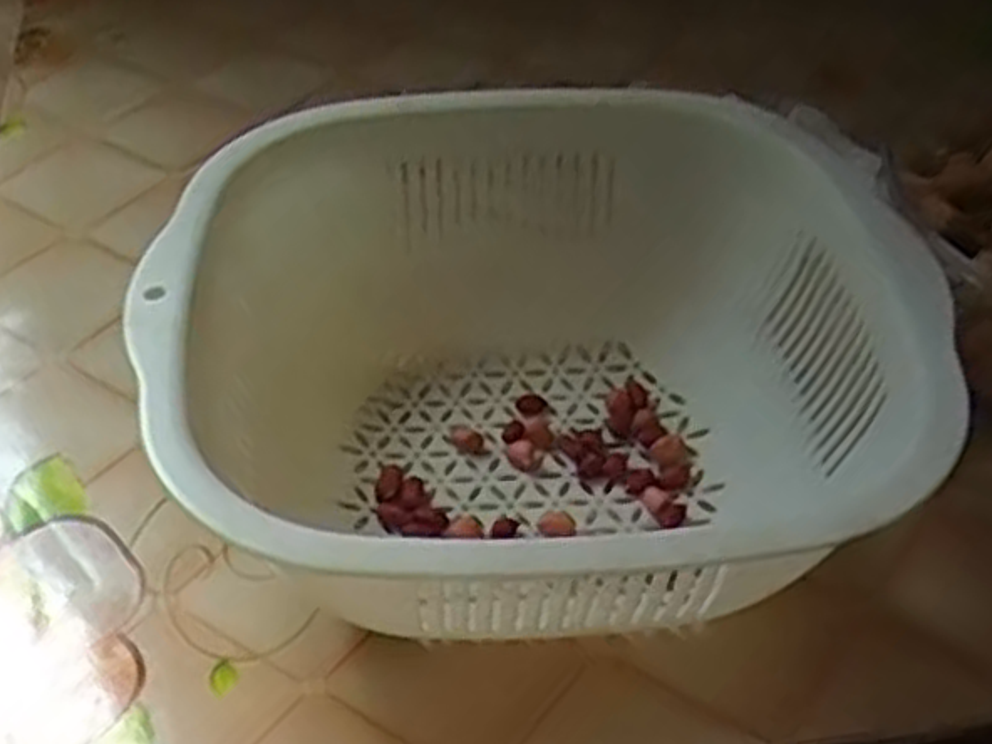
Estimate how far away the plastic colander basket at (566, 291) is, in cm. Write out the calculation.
Edge pixels: (135, 384), (956, 337)
Physical size ≈ 30.5 cm
Apparent size = √((956 - 135)² + (384 - 337)²) = 822 px
Focal length ≈ 1140 px
Depth = focal length × physical size / apparent size = 1140 × 30.5 / 822 = 42.3 cm
